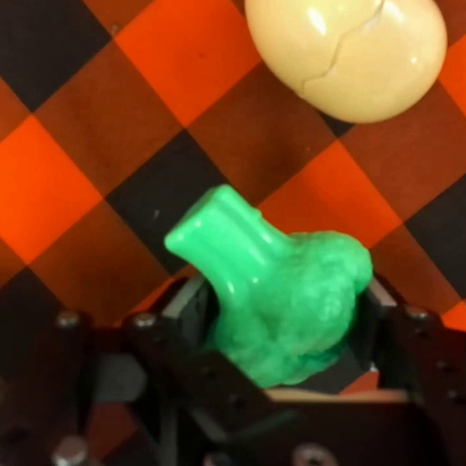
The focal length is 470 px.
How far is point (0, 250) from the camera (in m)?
0.189
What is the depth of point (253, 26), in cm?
14.7
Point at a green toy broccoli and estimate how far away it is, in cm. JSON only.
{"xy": [280, 290], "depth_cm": 14.2}
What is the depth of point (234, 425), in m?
0.082
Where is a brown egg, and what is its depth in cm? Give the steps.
Position in the image: (351, 58)
Edges: (265, 62), (443, 62)
Span in the image = 443 - 265 = 178 px
Actual span ≈ 5.2 cm
Depth = focal length · actual span / span in the image = 470 · 5.2 / 178 = 13.7 cm
